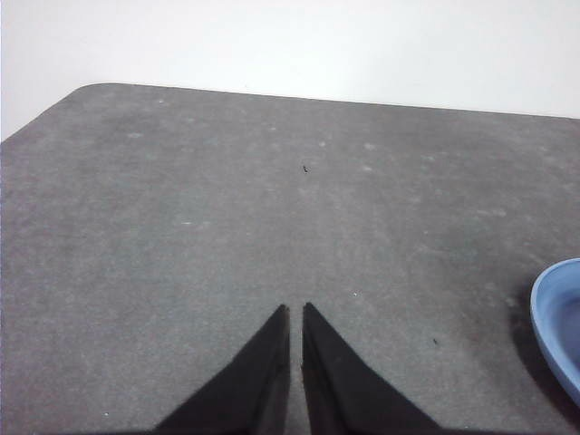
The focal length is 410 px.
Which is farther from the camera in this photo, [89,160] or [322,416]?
[89,160]

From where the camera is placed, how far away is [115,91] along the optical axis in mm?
660

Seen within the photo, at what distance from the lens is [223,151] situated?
0.500m

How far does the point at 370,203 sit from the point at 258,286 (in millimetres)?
173

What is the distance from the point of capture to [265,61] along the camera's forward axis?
0.674 meters

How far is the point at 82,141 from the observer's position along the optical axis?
1.596ft

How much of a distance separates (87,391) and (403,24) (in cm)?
65.1

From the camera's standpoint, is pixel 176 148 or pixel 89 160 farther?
pixel 176 148

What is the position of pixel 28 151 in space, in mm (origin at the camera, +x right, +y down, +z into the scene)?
(-294, -73, 454)

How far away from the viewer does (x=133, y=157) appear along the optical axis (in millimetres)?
466

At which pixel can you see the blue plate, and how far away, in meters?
(557, 321), 0.301 meters

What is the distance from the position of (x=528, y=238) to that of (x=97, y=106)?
1.892 feet

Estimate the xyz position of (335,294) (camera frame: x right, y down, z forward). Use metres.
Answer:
(0.029, 0.057, 0.306)

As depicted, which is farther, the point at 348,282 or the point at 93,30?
the point at 93,30

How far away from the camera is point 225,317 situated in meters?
0.278

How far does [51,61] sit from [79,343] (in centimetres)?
58.0

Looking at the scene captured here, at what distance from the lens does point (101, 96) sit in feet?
2.079

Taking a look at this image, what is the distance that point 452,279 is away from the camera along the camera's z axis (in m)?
0.333
